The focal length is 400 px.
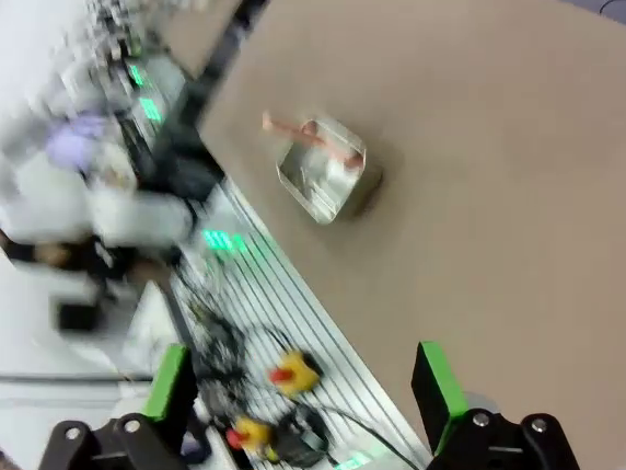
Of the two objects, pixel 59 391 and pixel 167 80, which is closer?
pixel 167 80

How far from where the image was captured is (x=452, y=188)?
500 mm

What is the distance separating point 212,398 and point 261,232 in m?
0.489

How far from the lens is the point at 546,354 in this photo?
377 millimetres

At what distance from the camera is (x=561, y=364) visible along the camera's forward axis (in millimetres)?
362

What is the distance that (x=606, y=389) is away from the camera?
1.044 feet

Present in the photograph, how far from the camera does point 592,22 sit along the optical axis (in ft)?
1.210

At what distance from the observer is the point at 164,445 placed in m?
0.086

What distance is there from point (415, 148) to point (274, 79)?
0.437 meters

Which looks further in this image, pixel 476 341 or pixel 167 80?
pixel 167 80

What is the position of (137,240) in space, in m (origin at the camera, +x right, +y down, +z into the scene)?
(-0.425, 0.011, 0.897)

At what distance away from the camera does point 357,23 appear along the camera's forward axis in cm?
68.4

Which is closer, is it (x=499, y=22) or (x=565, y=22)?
(x=565, y=22)

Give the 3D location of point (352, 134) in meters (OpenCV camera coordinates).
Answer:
(0.066, -0.167, 0.643)

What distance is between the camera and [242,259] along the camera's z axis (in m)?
1.056

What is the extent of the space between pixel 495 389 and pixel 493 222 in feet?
0.660

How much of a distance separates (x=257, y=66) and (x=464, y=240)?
0.687 meters

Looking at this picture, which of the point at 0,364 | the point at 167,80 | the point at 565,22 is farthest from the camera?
the point at 0,364

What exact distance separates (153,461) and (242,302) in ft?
3.167

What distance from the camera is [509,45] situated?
45.8 centimetres

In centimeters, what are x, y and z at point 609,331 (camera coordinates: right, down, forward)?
(31.6, 9.9, 33.0)

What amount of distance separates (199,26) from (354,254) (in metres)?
1.714

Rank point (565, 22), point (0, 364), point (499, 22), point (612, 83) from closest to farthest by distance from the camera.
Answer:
point (612, 83) → point (565, 22) → point (499, 22) → point (0, 364)
